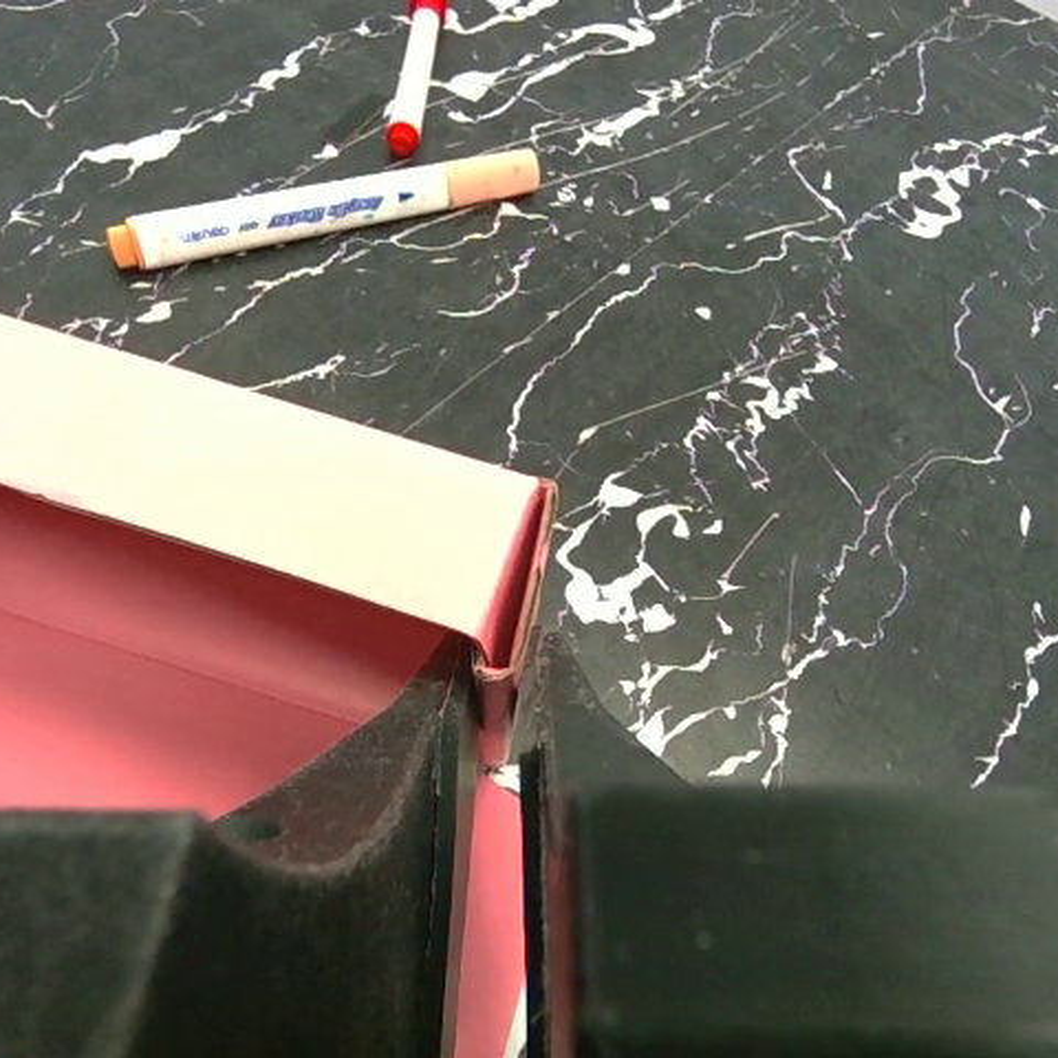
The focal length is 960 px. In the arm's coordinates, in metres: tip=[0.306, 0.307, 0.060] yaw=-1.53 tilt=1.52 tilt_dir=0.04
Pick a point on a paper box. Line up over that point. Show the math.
Paper box: pixel (76, 662)
Spot straight below the gripper: (498, 651)
Gap right in the picture ≈ -0.076 m
Gap up in the picture ≈ 0.015 m
Picture right, in the arm's axes = (cos(yaw), sin(yaw)) = (cos(-1.53), sin(-1.53)) = (0.041, -0.999)
Picture up, in the arm's axes = (-sin(yaw), cos(yaw)) = (0.999, 0.041)
Move = gap right * picture right + gap up * picture up = -0.076 * (0.041, -0.999) + 0.015 * (0.999, 0.041) = (0.012, 0.077) m
Goal = tip + move = (0.306, 0.307) + (0.012, 0.077) = (0.318, 0.384) m
Length of the move = sqrt(0.012^2 + 0.077^2) = 0.078 m
Lined up to begin with (within 0.02 m)? 0.078 >= 0.02, so no
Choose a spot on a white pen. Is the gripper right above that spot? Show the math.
White pen: pixel (212, 230)
Spot straight below the gripper: (498, 651)
Gap right in the picture ≈ -0.074 m
Gap up in the picture ≈ 0.137 m
Picture right, in the arm's axes = (cos(yaw), sin(yaw)) = (cos(-1.53), sin(-1.53)) = (0.041, -0.999)
Picture up, in the arm's axes = (-sin(yaw), cos(yaw)) = (0.999, 0.041)
Move = gap right * picture right + gap up * picture up = -0.074 * (0.041, -0.999) + 0.137 * (0.999, 0.041) = (0.134, 0.080) m
Goal = tip + move = (0.306, 0.307) + (0.134, 0.080) = (0.440, 0.387) m
Length of the move = sqrt(0.134^2 + 0.080^2) = 0.156 m
Lined up (within 0.02 m)? 0.156 >= 0.02, so no
